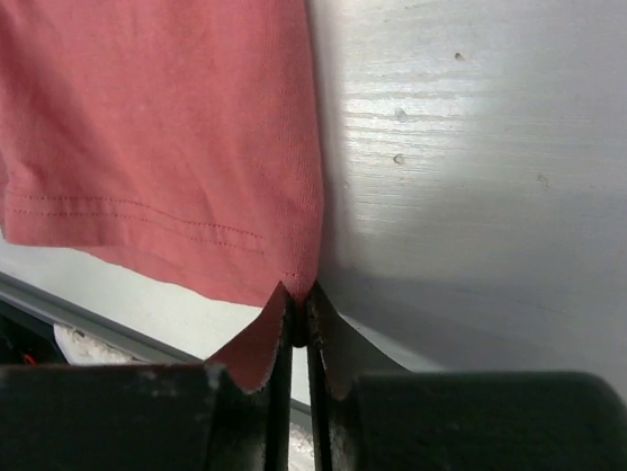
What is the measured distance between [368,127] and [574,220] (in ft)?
0.165

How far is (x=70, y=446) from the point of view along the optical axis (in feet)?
0.101

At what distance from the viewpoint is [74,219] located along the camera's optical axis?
171mm

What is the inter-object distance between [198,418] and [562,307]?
0.318ft

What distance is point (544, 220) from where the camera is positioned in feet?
0.317

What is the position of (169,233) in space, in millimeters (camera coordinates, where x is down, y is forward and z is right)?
(-1, 165, -54)

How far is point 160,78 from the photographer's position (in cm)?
13.4

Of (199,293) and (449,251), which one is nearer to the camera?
(449,251)

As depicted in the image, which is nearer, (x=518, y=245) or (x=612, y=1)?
(x=612, y=1)

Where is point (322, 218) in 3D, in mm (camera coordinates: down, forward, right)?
(-5, 127, 3)

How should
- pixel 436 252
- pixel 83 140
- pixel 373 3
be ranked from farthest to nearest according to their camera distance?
pixel 83 140 > pixel 436 252 > pixel 373 3

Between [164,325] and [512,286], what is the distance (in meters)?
0.175

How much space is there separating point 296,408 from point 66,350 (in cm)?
20.2

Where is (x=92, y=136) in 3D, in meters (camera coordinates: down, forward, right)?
(-0.037, 0.165, -0.083)

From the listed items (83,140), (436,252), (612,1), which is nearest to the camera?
(612,1)

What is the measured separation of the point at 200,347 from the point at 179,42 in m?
0.143

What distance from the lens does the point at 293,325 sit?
12.9cm

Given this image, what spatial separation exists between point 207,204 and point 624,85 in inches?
4.61

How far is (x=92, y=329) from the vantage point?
0.919 ft

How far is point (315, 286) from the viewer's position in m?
0.140

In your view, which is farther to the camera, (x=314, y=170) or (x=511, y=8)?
(x=314, y=170)

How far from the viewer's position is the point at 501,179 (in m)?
0.098

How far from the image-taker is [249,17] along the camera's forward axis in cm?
10.3
